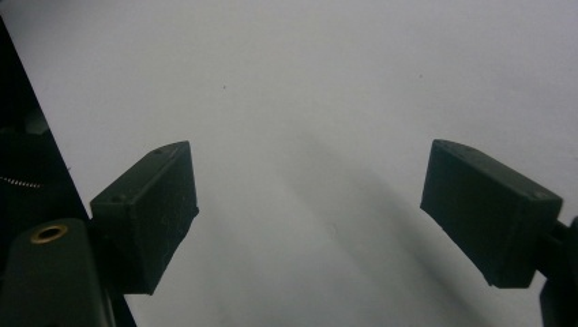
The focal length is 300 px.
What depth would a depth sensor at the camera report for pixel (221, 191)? 15.6 cm
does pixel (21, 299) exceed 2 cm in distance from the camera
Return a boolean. true
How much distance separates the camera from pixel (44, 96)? 23.5 cm
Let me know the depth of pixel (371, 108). 15.0 cm
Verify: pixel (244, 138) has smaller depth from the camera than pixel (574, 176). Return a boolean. false
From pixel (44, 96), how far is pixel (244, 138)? 18.9 cm
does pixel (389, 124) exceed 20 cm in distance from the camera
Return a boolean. false
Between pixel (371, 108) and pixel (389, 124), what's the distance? 1.3 cm
